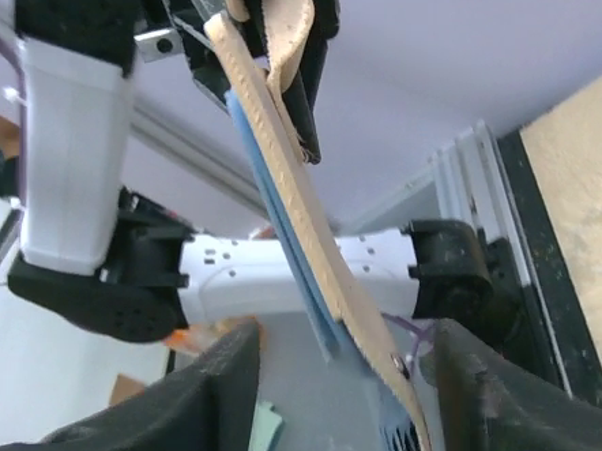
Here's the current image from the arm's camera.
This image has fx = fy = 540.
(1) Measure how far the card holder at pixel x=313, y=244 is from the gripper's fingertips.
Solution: 4.6 cm.
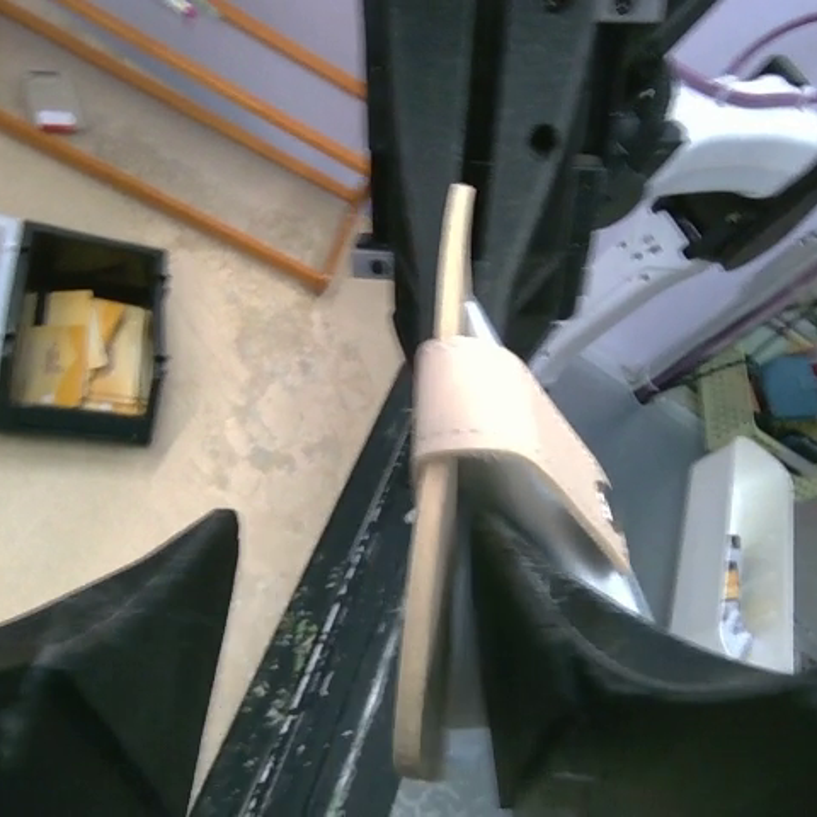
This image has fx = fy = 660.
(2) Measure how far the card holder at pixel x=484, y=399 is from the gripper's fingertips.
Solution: 5.6 cm.
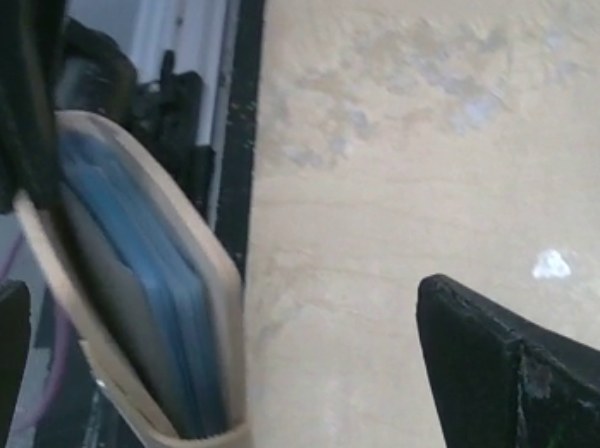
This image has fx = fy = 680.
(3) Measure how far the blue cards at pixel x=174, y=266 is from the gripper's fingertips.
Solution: 2.2 cm.
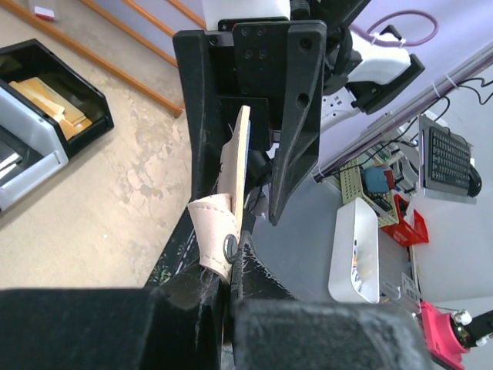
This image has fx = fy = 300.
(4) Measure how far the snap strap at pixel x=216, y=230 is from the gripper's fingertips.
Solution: 3.9 cm.
